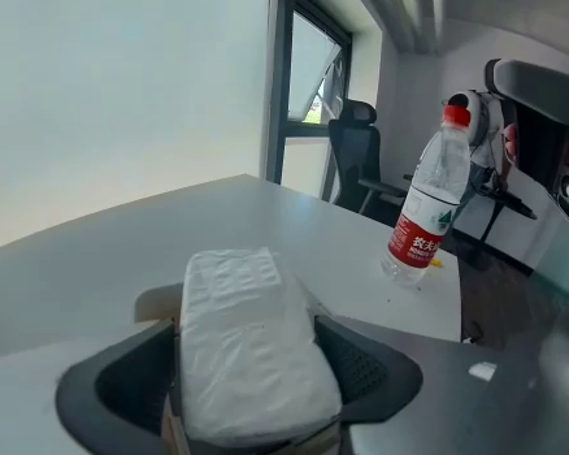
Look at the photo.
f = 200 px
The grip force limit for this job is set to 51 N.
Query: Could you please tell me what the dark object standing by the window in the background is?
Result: It is a black office chair with a headrest.
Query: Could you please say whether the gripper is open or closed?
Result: Closed around a white packet
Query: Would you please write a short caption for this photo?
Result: Robot gripper at work in an office
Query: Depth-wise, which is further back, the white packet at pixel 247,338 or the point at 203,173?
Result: Of the white packet at pixel 247,338 and the point at 203,173, the one with the larger depth is the point at 203,173.
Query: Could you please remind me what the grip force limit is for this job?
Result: The grip force limit for this job is 51 N.
